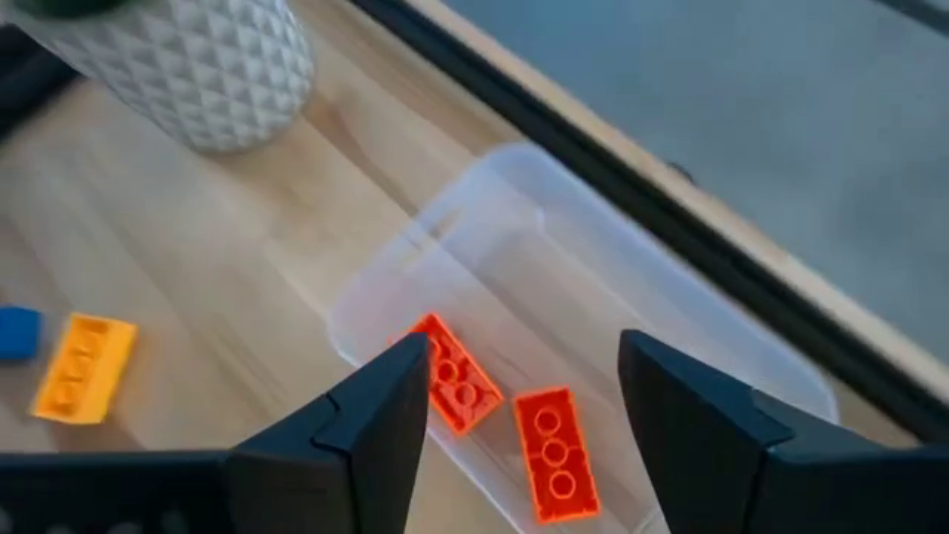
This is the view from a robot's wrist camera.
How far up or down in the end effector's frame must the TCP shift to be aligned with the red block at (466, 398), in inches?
4.3 in down
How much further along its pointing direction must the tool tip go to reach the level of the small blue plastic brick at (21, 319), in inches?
7.8 in
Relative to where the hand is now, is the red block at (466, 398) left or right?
left
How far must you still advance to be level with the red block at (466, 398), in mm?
132 mm
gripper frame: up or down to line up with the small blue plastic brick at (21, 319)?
down
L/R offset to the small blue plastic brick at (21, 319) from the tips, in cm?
33.1 cm left
